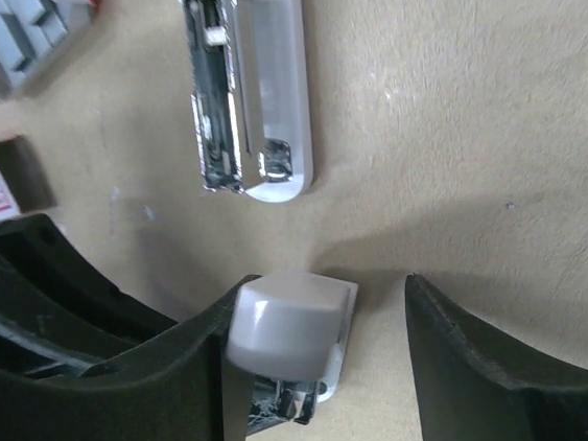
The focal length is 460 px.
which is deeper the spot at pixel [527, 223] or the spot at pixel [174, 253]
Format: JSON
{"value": "spot at pixel [174, 253]"}
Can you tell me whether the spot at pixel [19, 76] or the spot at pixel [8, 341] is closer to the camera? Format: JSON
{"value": "spot at pixel [8, 341]"}
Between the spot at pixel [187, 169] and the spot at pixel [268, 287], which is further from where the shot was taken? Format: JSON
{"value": "spot at pixel [187, 169]"}
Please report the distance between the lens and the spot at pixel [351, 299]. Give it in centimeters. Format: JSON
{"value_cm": 16.2}
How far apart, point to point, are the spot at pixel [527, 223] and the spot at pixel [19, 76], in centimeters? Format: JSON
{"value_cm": 21.9}
